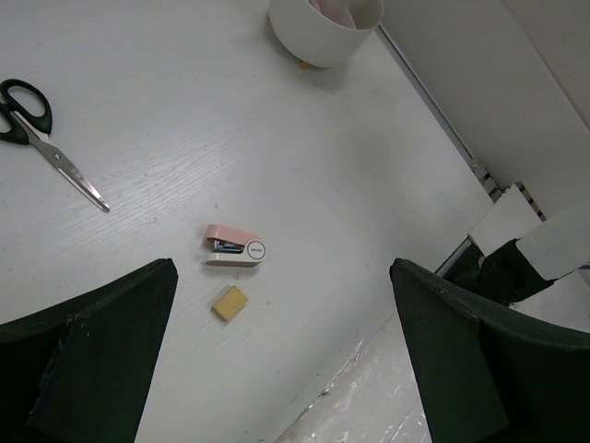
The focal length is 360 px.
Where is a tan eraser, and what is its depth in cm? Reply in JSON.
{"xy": [232, 302], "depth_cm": 37.5}
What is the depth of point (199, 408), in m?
0.341
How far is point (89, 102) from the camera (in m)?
0.384
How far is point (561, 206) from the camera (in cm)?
64.9
